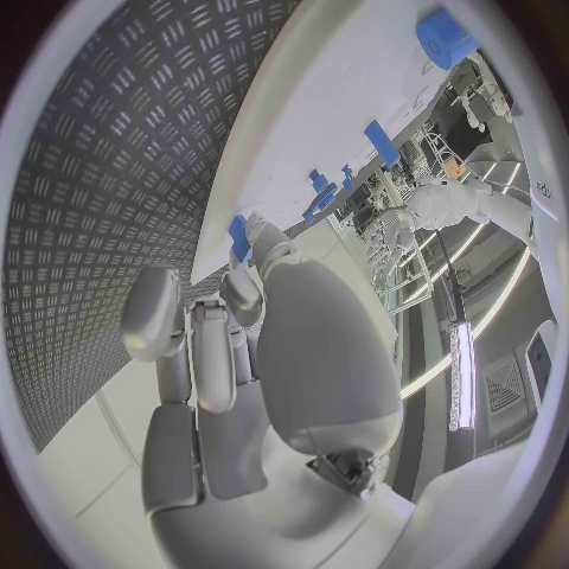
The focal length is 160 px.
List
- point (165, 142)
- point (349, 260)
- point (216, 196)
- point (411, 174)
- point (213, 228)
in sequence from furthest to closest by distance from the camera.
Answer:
point (349, 260)
point (411, 174)
point (213, 228)
point (216, 196)
point (165, 142)

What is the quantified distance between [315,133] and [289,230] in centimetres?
29.9

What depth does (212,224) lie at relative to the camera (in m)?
0.108

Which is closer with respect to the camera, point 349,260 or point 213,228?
point 213,228

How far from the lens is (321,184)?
0.386 feet

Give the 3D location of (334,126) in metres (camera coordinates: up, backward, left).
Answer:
(0.080, -0.079, -0.035)

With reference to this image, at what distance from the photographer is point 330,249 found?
1.441m

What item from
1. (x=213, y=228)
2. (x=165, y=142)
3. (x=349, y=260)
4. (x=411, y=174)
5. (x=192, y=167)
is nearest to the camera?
(x=165, y=142)

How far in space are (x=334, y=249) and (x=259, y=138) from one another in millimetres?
1509

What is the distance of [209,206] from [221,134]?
4.1cm

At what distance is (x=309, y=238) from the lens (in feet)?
4.563

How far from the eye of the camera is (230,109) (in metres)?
0.052

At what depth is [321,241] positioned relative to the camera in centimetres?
144.7

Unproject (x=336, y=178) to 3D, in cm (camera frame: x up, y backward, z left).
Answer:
(15.0, -24.9, -10.0)

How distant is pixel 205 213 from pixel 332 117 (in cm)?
9.3

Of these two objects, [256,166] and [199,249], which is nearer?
[256,166]

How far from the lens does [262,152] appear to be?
6.2cm

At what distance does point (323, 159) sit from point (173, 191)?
0.112m

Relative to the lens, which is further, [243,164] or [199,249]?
[199,249]

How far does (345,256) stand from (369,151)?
52.47 inches

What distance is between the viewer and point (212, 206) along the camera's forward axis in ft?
0.301

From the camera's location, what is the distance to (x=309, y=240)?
4.564 ft

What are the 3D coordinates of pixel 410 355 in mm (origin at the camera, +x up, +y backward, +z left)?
(-981, -2128, -2274)
